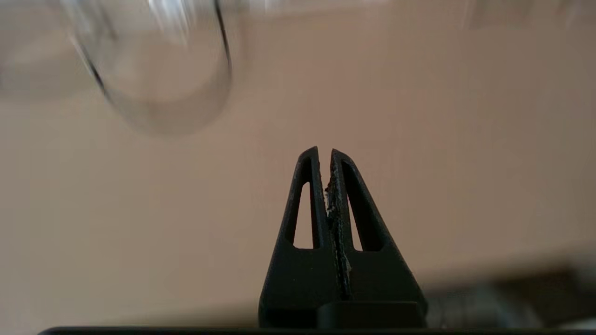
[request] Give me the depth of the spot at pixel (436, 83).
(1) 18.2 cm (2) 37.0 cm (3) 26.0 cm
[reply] (2) 37.0 cm
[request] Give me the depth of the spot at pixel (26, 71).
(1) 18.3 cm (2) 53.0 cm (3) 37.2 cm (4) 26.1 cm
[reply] (3) 37.2 cm
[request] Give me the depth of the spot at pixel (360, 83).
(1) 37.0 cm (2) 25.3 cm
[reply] (1) 37.0 cm
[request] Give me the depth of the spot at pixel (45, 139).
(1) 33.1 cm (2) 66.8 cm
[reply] (1) 33.1 cm
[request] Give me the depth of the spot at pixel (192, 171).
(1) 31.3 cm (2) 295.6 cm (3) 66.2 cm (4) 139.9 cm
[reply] (1) 31.3 cm
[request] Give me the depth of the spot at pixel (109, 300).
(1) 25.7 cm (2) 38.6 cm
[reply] (1) 25.7 cm
